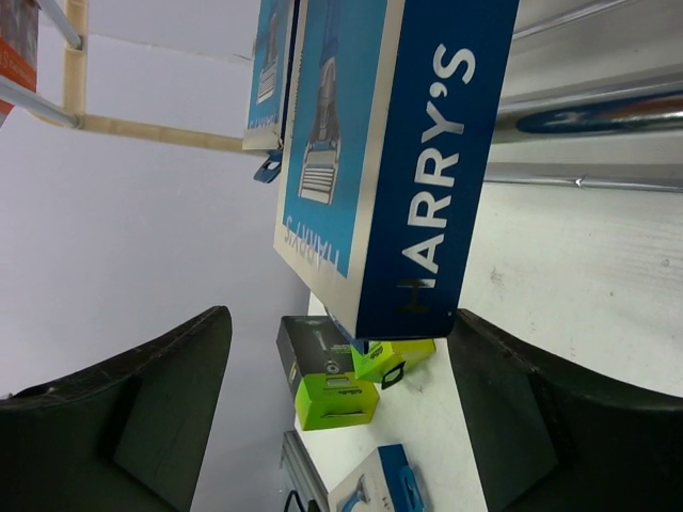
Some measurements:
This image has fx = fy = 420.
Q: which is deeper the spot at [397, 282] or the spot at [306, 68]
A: The spot at [306, 68].
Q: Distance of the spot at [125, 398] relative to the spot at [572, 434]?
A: 0.078 m.
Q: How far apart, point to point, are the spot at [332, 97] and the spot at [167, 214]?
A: 0.674 m.
